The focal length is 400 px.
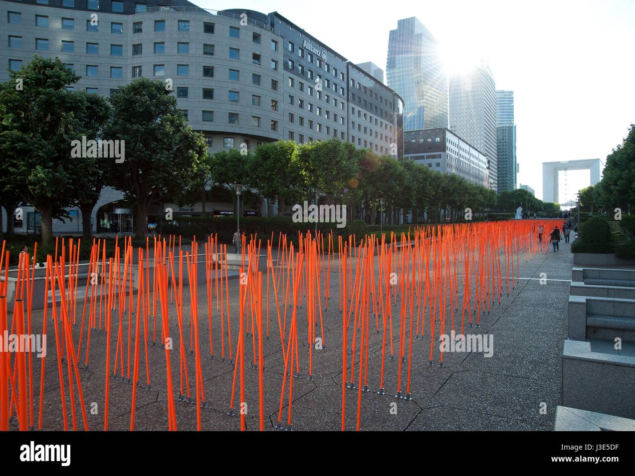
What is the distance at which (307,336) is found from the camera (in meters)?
7.44

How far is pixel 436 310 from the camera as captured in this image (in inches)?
380

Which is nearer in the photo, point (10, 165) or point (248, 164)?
point (10, 165)

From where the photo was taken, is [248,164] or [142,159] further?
[248,164]

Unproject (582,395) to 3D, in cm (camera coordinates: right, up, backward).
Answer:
(276, -164, -417)

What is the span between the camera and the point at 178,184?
26.9m

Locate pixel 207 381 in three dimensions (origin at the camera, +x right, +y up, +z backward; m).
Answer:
(-1.44, -1.87, -5.26)

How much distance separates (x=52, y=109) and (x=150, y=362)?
755 inches

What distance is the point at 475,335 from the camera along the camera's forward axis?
721 cm

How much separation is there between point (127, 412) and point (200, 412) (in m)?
0.87

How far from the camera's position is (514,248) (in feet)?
90.0

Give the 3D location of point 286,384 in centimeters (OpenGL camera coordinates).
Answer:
(-41, -190, -522)

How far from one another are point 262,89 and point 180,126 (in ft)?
104

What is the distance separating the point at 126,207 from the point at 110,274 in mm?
50208

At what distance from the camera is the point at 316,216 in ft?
83.0

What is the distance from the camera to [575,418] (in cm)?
341

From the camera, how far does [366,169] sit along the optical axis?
143 ft

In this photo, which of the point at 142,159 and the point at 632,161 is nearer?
the point at 142,159

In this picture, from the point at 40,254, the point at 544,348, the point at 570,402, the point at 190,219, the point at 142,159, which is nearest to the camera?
the point at 570,402

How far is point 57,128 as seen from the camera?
20307mm

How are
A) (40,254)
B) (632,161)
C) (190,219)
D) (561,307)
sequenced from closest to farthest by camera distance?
(561,307)
(40,254)
(632,161)
(190,219)

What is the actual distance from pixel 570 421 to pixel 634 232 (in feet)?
68.1

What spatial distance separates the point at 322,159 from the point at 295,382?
31.7m
